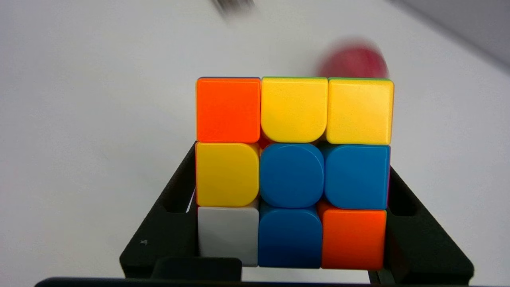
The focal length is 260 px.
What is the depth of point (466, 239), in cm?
29.4
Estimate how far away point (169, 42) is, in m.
0.36
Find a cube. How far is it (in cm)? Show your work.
Pixel: (285, 126)
Endpoints: (293, 142), (294, 78)
Span in the image = sqrt((294 - 293)**2 + (142 - 78)**2) = 64 px
True span ~ 2.0 cm
Depth = focal length * true span / span in the image = 260 * 2.0 / 64 = 8.1 cm
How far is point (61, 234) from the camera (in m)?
0.27
